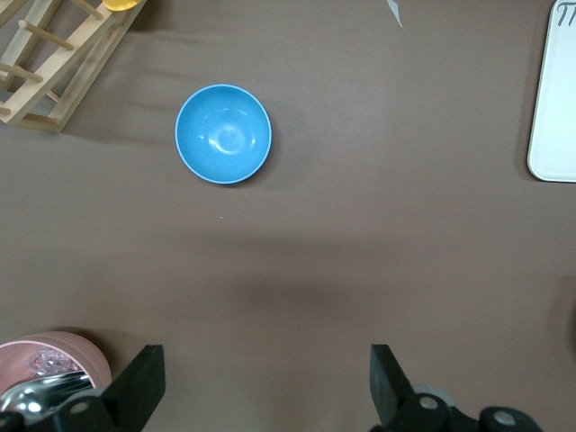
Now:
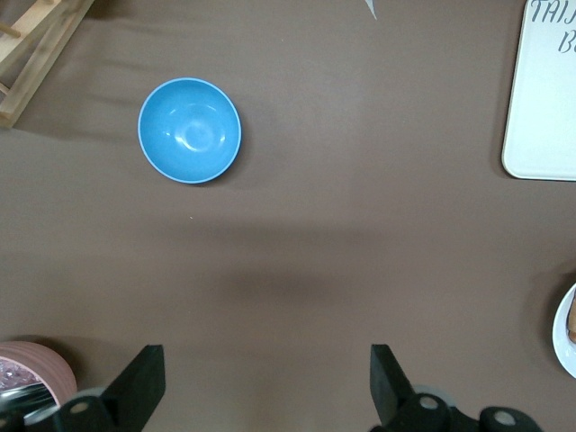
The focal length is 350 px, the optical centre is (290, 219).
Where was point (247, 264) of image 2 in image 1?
[275, 262]
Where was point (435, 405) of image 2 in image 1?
on the gripper
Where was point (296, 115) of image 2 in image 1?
[324, 119]
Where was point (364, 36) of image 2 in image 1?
[390, 43]
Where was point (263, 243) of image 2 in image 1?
[290, 242]
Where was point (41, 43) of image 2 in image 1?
[89, 55]
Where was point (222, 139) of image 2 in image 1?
[253, 142]
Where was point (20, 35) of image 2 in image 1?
[73, 48]
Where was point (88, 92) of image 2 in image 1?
[129, 98]
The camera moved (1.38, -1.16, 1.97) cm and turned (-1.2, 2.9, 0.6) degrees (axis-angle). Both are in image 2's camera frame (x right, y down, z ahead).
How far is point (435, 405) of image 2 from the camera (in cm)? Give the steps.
Match in image 1: it moves with the camera, so can't triangulate
Estimated depth ≈ 10.1 cm
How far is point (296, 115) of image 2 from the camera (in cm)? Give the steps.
Match in image 1: (324, 119)
Lens distortion: small
With the camera's turn undone = (324, 119) rotated by (1.2, -2.9, -0.6) degrees = (305, 111)
Parallax in x = 305 - 296 = 9 px, too small to triangulate
Estimated depth ≈ 50.2 cm
